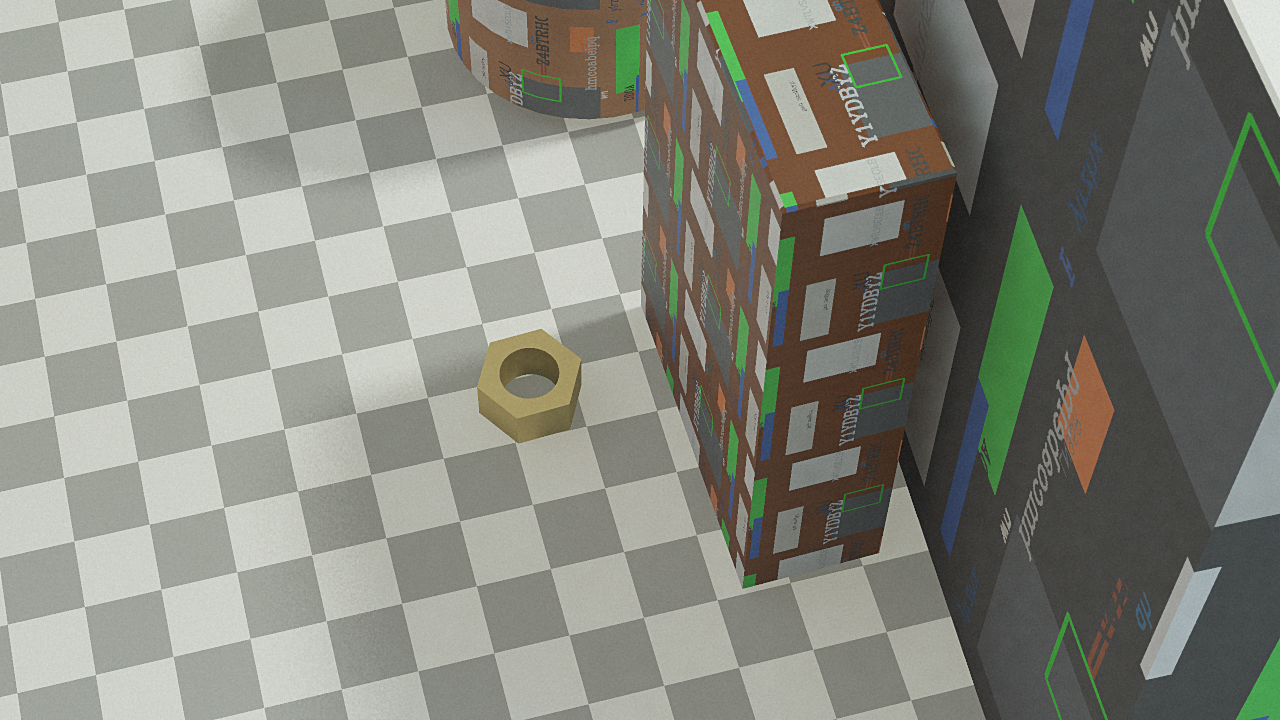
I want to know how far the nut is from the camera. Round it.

Approx. 66 centimetres.

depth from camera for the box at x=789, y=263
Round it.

Approx. 51 centimetres.

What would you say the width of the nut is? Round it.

Approx. 3 centimetres.

